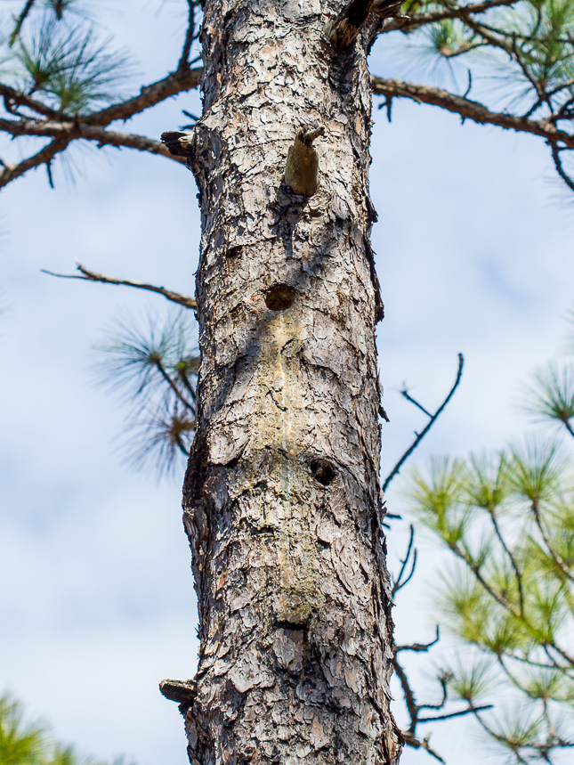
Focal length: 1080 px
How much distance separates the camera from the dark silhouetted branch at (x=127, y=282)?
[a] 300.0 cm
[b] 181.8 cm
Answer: [b]
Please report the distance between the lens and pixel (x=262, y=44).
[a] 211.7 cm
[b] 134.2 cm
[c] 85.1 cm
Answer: [b]
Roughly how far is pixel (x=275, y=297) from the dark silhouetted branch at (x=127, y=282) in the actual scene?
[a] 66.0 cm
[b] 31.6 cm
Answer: [a]
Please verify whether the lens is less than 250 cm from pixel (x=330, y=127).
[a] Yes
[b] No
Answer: [a]
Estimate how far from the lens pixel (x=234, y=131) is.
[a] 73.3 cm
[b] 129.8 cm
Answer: [b]
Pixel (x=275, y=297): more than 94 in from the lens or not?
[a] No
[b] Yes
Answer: [a]
